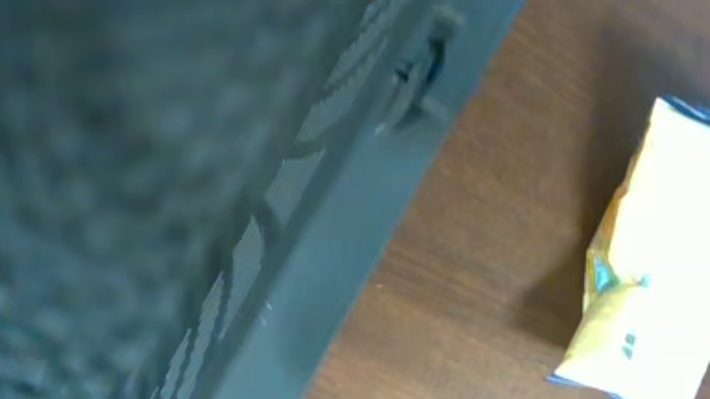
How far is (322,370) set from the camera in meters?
0.40

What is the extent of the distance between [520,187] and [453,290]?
87mm

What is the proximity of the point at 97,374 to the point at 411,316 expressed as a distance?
197 mm

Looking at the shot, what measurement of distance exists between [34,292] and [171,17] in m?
0.18

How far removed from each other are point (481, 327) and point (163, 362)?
8.21 inches

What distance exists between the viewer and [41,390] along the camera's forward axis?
371 mm

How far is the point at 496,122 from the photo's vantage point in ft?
1.36

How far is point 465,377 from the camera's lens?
1.352 feet

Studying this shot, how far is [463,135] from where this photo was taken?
414mm

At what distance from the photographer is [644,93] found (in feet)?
1.40

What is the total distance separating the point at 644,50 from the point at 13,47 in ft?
1.36

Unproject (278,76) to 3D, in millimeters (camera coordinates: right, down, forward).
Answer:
(-46, -76, 385)

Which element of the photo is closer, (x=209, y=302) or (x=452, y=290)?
(x=209, y=302)

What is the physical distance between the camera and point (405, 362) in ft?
1.34

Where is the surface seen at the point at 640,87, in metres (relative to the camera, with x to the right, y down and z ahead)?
(0.212, -0.083, 0.426)

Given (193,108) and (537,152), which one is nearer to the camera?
(193,108)

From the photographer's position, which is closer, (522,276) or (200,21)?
(200,21)

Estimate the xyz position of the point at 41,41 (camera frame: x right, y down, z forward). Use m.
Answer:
(-0.182, -0.092, 0.375)

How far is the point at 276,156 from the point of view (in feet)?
1.26

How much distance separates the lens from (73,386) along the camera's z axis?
1.222ft

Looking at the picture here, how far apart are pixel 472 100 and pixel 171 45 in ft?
0.65
